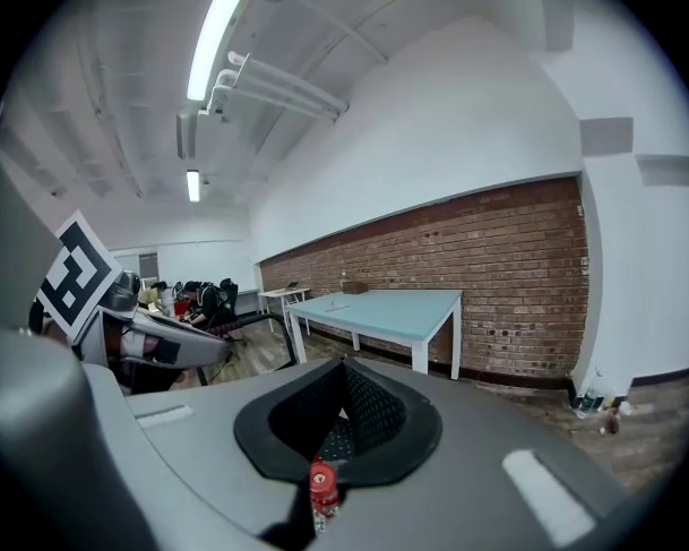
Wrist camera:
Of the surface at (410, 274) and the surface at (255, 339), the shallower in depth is the surface at (410, 274).
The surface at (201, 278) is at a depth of 350 cm.
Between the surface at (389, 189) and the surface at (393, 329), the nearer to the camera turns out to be the surface at (393, 329).
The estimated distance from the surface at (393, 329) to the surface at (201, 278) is 469 cm.
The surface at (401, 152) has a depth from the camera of 115 cm.
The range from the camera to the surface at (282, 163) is 258 cm.
